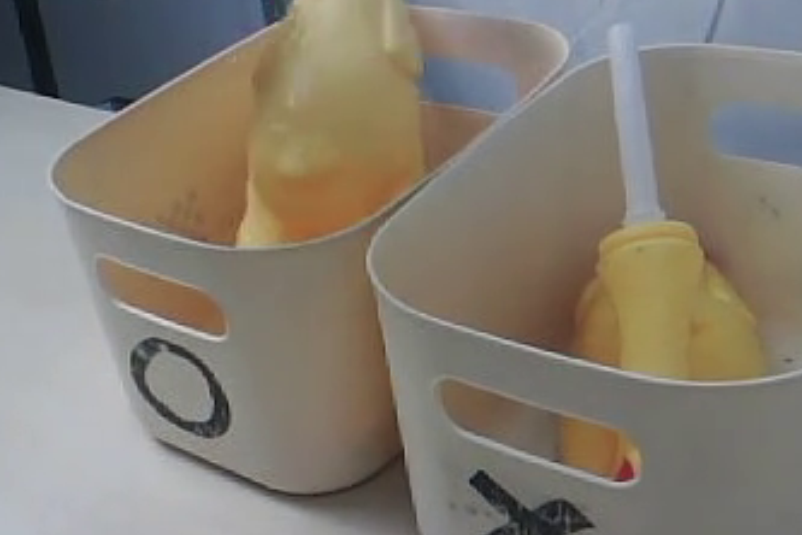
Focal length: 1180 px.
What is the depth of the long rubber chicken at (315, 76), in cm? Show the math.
Physical size ≈ 7.2 cm
Edges: (257, 71), (417, 87)
Size in the image = √((417 - 257)² + (87 - 71)²) = 161 px
Depth = focal length × physical size / size in the image = 1180 × 7.2 / 161 = 52.8 cm
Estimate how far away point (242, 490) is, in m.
0.568
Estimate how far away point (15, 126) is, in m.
0.976
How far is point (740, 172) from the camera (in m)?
0.565
